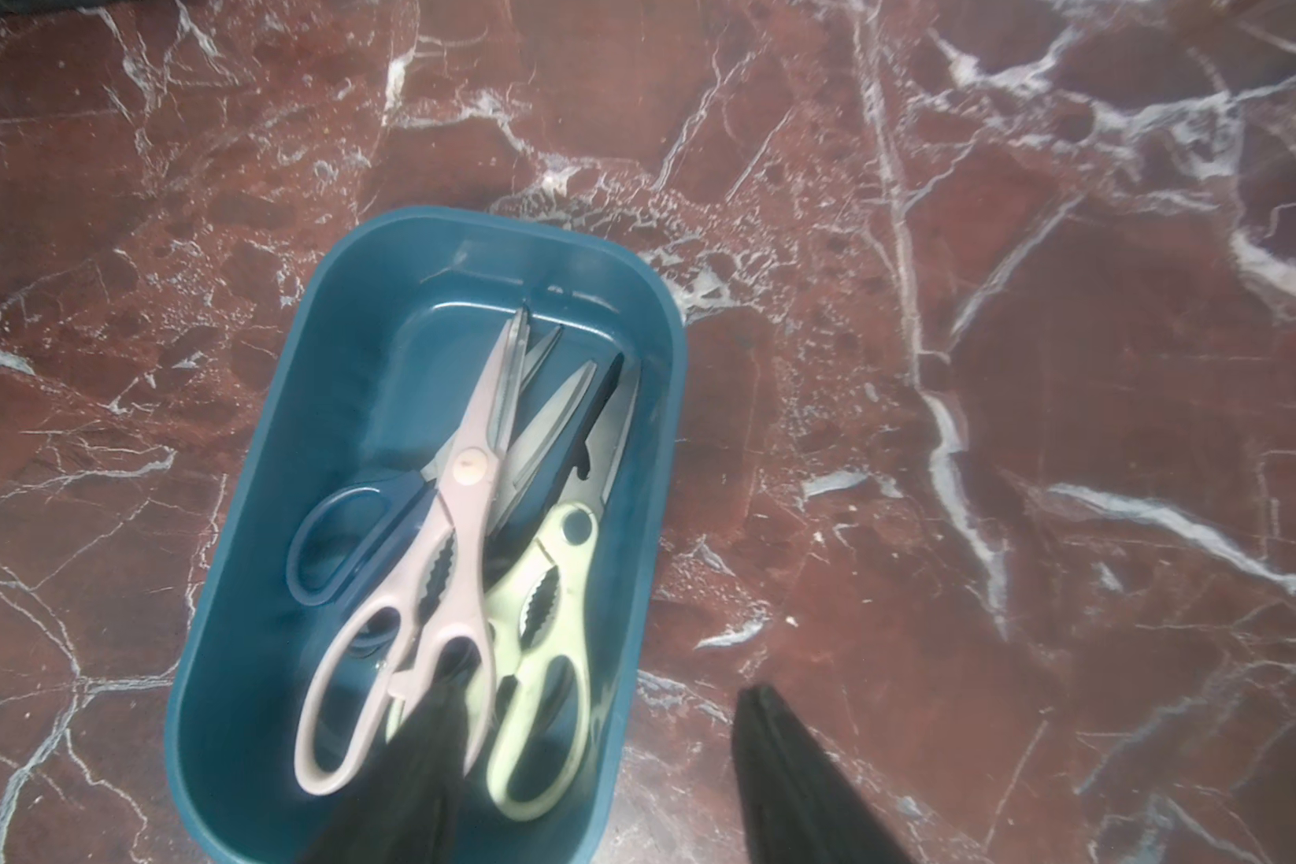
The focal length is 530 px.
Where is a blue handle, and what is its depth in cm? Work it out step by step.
Pixel: (397, 528)
Edges: (318, 502), (389, 564)
Span in the image = √((389 - 318)² + (564 - 502)²) = 94 px
Actual span ≈ 4.4 cm
Depth = focal length · actual span / span in the image = 530 · 4.4 / 94 = 24.8 cm
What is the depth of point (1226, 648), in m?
0.248
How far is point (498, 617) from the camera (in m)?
0.227
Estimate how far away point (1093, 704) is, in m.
0.245
